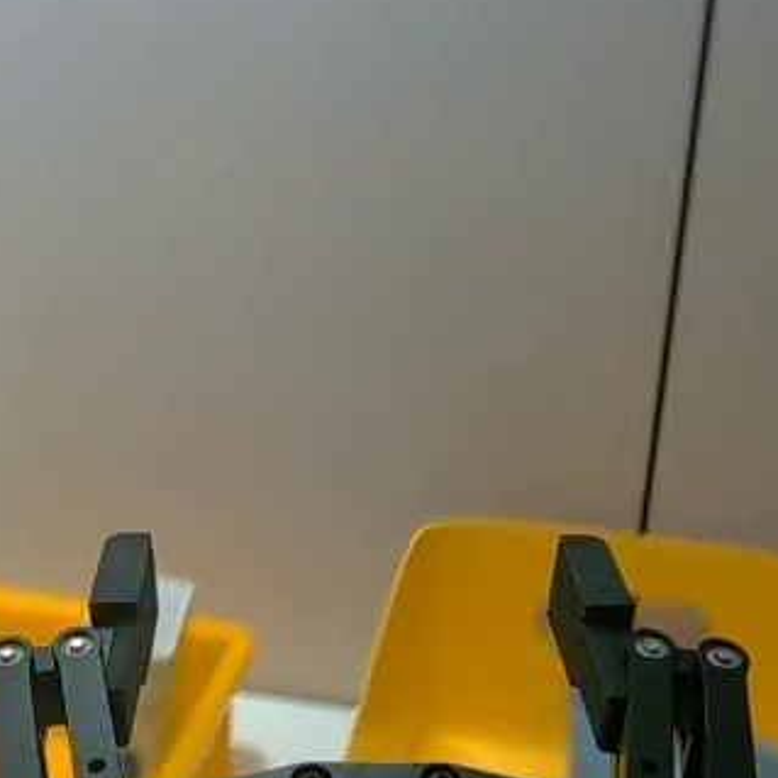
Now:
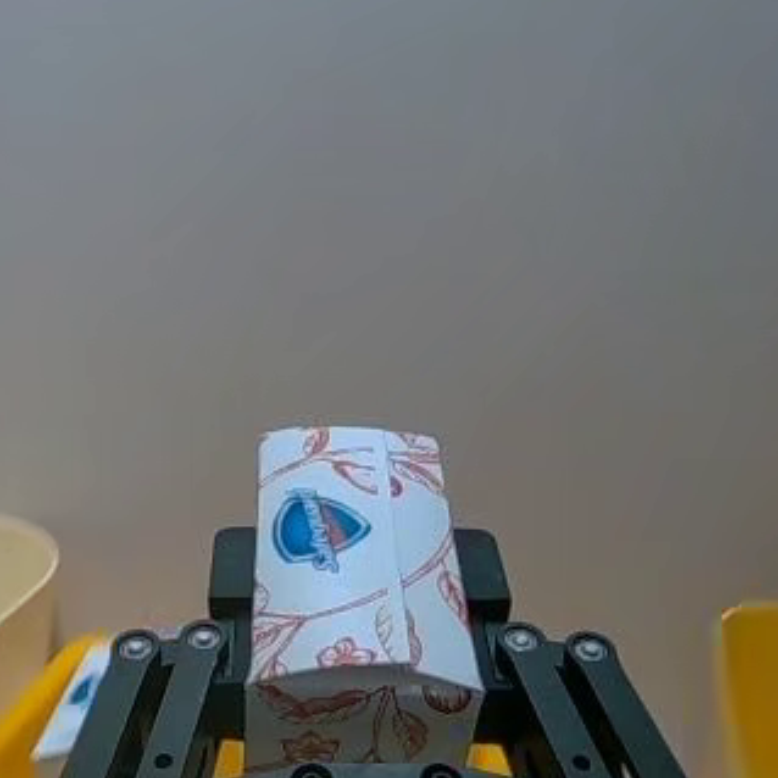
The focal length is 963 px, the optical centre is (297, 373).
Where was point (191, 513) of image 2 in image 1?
[2, 481]
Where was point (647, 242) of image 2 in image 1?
[349, 234]
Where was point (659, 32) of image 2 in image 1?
[344, 68]
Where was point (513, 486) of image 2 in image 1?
[262, 440]
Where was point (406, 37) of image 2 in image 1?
[152, 75]
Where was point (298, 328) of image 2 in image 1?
[81, 316]
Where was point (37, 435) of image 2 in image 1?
out of view
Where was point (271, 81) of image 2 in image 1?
[48, 112]
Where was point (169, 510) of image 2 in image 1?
out of view
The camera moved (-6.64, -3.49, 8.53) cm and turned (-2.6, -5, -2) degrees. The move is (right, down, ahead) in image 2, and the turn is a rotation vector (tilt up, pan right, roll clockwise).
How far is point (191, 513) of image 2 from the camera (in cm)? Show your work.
Match in image 1: (2, 481)
Lens distortion: small
Corrected for the turn = (2, 481) rotated by (2.6, 5, 2) degrees = (90, 426)
Parallax in x = 90 - 191 = -101 px
Pixels from centre = 90 - 297 = -207 px
Depth = (focal length × move right - pixels from centre × move ahead) / parallax = (963 × (-6.64) - (-207) × 8.53) / (-101) = (-6394.32 - (-1765.71)) / (-101) = -4628.61 / (-101) = 45.8 cm
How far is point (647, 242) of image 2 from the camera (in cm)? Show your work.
Match in image 1: (349, 234)
Lens distortion: small
Corrected for the turn = (349, 234) rotated by (2.6, 5, 2) degrees = (440, 191)
Parallax in x = 440 - 647 = -207 px
Pixels from centre = 440 - 297 = 143 px
Depth = (focal length × move right - pixels from centre × move ahead) / parallax = (963 × (-6.64) - 143 × 8.53) / (-207) = (-6394.32 - 1219.79) / (-207) = -7614.11 / (-207) = 36.8 cm
